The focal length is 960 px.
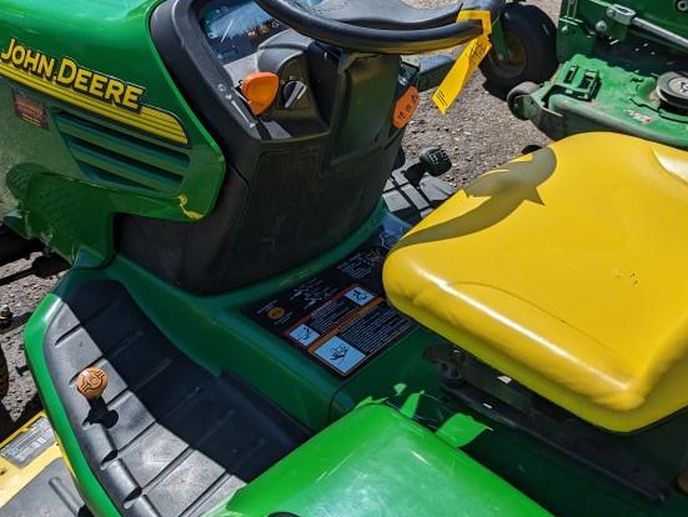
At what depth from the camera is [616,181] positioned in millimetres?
1861

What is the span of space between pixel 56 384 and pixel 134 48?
0.76 meters

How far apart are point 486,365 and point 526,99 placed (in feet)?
8.35

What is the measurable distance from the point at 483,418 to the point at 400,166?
1362mm

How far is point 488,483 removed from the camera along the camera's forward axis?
1438 millimetres

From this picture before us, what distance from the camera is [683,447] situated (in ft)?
4.59

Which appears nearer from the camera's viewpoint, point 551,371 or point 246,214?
point 551,371

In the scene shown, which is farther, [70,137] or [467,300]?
[70,137]

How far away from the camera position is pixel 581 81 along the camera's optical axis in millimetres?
3961

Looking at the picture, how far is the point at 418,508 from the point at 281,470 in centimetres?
27

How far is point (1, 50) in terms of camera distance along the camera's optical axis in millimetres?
2235

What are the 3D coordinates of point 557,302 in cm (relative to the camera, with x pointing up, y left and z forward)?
(-7, -34, 157)

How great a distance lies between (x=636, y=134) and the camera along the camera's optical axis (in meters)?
3.75

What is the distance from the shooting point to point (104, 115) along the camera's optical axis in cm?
211

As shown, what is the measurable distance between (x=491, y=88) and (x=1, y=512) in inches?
121

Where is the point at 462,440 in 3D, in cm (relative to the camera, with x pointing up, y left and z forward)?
(-31, -20, 166)

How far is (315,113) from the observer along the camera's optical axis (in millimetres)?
2029

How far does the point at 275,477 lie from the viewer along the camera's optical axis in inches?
60.9

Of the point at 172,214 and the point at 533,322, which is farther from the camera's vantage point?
the point at 172,214

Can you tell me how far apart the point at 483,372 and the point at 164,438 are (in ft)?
2.60

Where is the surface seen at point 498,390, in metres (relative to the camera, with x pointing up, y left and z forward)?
(-0.22, -0.26, 1.62)
